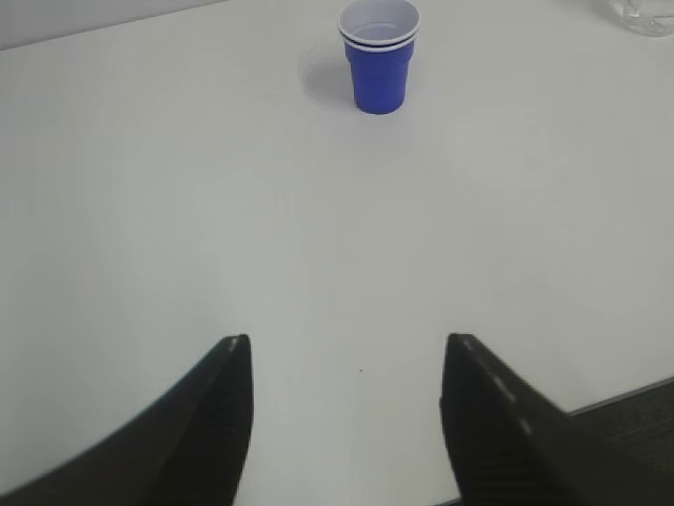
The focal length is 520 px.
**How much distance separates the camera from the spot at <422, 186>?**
45.0 centimetres.

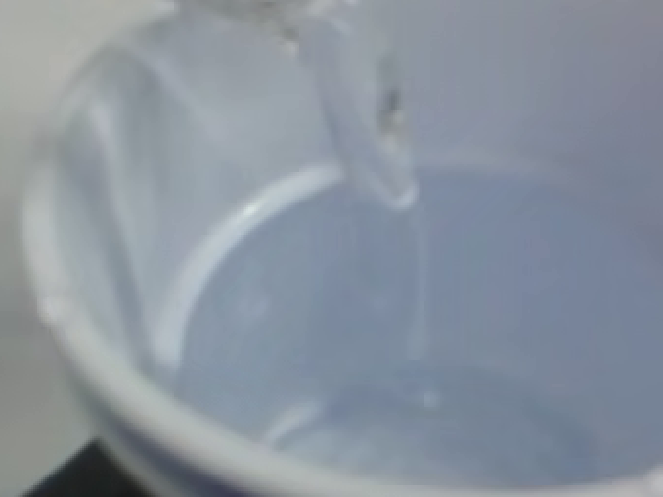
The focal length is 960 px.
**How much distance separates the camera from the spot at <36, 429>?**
26.5 centimetres.

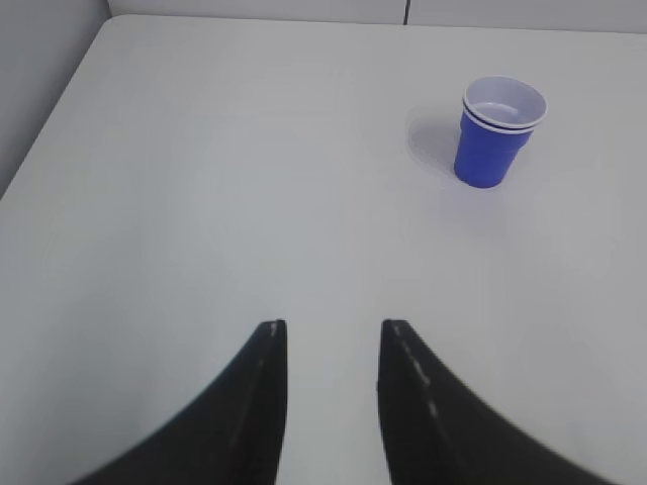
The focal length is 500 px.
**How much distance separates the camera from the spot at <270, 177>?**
50.3 centimetres.

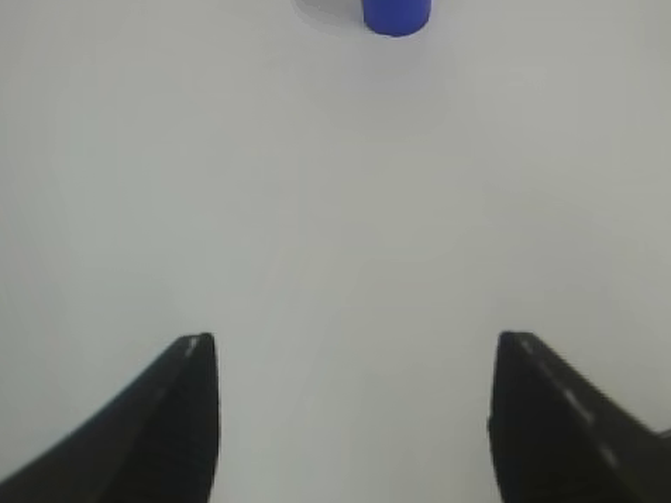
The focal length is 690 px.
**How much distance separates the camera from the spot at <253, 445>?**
35.0 centimetres.

